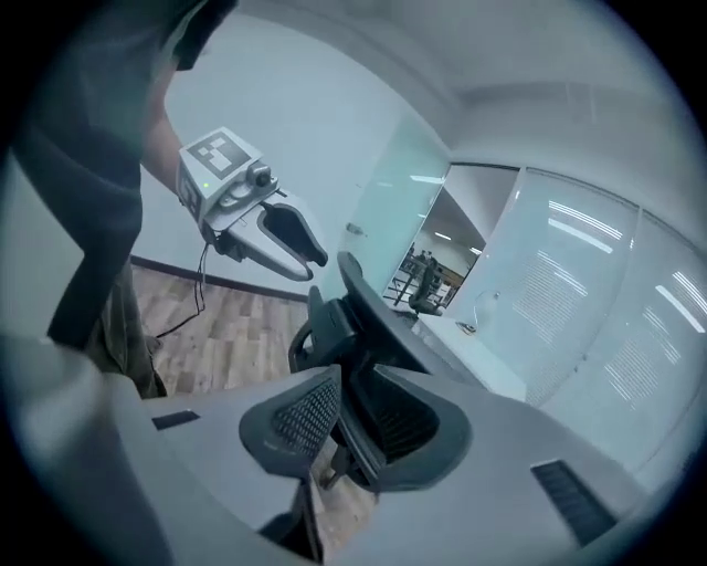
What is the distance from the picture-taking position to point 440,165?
166.2 cm

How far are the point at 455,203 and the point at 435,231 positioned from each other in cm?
62.3

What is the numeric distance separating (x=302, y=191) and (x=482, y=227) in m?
2.371

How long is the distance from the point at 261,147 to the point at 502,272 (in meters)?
2.163

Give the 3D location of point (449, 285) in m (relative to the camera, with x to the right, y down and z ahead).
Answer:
(1.658, 0.058, 2.730)

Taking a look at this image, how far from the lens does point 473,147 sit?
4.452ft

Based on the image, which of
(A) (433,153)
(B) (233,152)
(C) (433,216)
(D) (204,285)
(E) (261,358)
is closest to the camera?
(B) (233,152)

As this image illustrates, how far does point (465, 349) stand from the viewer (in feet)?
2.835

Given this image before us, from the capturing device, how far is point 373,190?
61.73 inches

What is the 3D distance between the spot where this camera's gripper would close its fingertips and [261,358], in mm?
1221

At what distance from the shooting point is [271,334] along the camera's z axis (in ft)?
4.120

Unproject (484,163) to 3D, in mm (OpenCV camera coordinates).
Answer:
(1341, -1242, 1254)

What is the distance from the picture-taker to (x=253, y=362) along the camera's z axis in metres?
0.966

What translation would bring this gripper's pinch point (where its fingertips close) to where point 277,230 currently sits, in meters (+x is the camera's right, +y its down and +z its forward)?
(-0.095, -0.122, 0.097)

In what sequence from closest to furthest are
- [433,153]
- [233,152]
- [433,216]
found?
[233,152]
[433,153]
[433,216]

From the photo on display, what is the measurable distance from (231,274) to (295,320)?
2.509 ft

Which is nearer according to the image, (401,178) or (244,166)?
(244,166)

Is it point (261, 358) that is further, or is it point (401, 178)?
point (401, 178)

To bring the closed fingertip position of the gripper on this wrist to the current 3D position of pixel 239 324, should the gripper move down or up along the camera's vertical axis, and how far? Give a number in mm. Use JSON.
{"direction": "down", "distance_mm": 281}

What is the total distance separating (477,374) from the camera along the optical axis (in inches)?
26.23

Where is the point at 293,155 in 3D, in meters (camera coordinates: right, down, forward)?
(-0.512, -1.051, 1.138)

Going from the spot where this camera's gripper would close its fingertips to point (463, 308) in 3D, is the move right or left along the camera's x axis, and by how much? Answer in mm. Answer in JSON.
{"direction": "right", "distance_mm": 956}

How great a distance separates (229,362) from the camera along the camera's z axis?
863mm

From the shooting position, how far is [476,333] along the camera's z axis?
116.3cm

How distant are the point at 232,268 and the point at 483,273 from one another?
2251 mm

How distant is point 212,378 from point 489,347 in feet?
6.236
